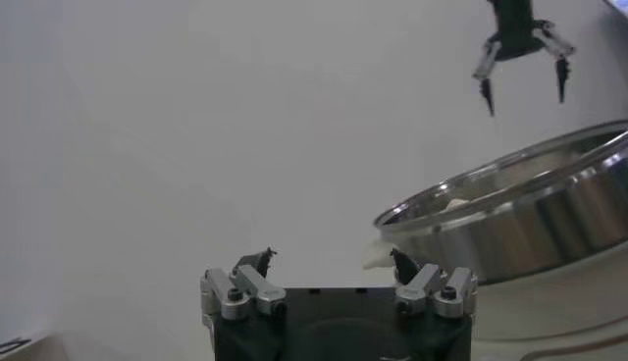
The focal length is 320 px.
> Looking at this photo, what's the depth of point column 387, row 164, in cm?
around 75 centimetres
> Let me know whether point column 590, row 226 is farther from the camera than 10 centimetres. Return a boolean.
true
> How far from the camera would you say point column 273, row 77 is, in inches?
around 29 inches
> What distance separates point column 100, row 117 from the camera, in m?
around 0.65 metres
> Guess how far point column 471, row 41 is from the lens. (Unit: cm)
around 82 centimetres
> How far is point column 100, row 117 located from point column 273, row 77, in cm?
around 37 centimetres
